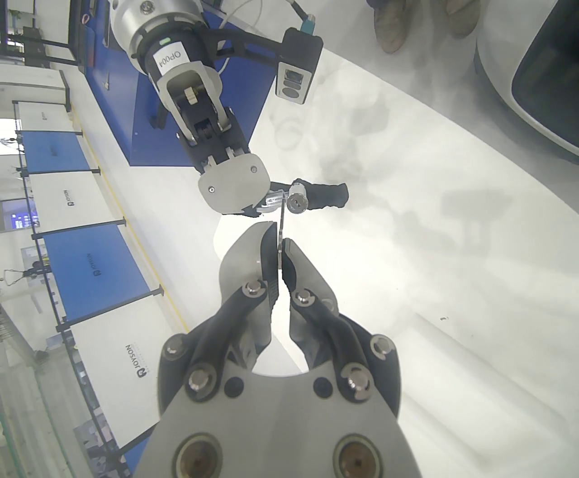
What's the depth to the white label at (173, 57)? Answer in mm. Answer in a sentence.
It's about 160 millimetres away.

Does the gap between the lens and the green light at (163, 40) exceed 300 millimetres? Answer yes or no.
No

Does the surface at (161, 333) appear deeper in the image than the surface at (199, 67)? Answer yes or no.
Yes

Tell me the distance from the viewpoint to the surface at (153, 327). Answer in mm. Tell me briefly.
Close to 2822 millimetres.

Between the surface at (108, 140) and the surface at (428, 70), which is further from where the shot was taken? Answer in a sentence.
That would be the surface at (108, 140).

Tell me how far into the scene the surface at (104, 94) sits, measured from the camera. Answer in mm. Answer in a sentence.
I'd estimate 686 millimetres.

What's the distance to the surface at (391, 381) from the camera position? Answer in mm. Answer in a sentence.
It's 66 millimetres away.

How much is the distance from the surface at (104, 94) to the green light at (163, 40)? Answer in mm. Tell me briefly.
roughly 804 millimetres

